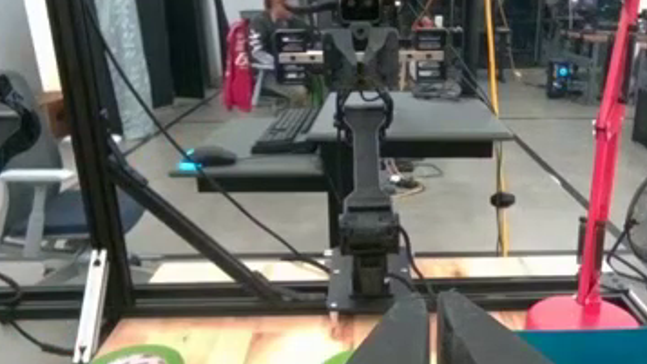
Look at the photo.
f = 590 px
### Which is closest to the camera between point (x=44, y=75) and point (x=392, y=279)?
point (x=392, y=279)

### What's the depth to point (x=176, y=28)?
~614 cm

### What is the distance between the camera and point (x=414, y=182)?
~406 cm

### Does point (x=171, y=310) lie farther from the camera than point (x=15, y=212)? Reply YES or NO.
NO

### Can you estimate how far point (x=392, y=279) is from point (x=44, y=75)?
~562 cm

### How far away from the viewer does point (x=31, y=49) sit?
~563 cm

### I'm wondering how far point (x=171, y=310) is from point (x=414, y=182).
~332 cm

